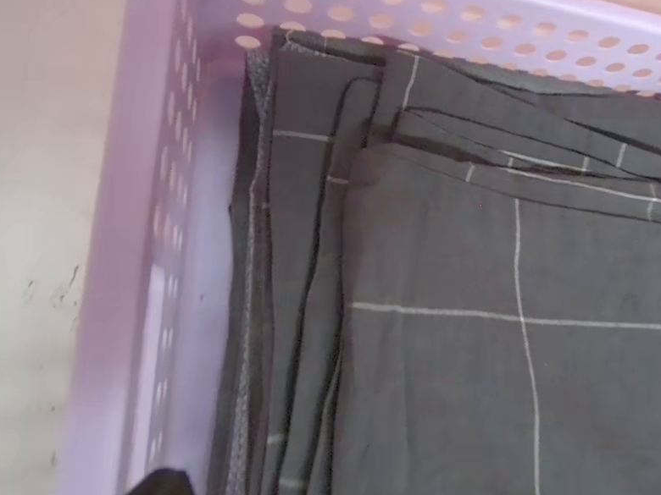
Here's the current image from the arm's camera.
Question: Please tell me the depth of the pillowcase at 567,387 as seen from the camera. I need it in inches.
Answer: 7.7

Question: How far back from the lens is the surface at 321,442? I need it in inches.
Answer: 6.8

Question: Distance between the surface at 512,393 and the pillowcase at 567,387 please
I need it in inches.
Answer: 1.0

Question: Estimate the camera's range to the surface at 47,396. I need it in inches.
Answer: 8.6

